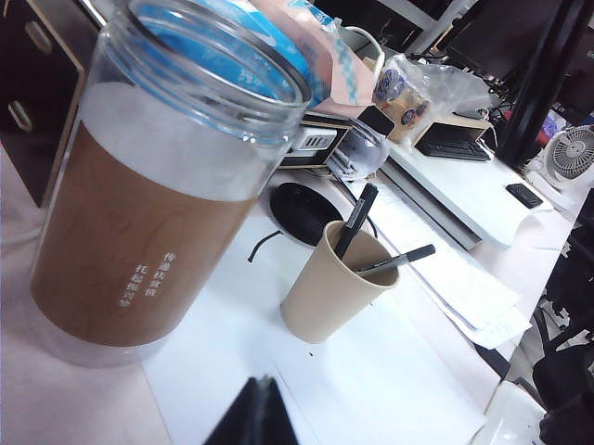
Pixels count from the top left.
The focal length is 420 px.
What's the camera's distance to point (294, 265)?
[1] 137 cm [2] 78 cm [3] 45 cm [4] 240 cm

3

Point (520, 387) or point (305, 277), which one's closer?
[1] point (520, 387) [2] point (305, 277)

2

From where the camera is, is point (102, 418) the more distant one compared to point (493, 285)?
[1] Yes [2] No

2

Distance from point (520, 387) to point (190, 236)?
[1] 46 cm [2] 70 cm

1

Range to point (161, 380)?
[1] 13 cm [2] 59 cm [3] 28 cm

3

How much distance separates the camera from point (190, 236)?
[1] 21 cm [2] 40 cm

1

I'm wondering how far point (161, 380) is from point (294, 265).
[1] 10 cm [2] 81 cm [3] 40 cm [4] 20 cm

4

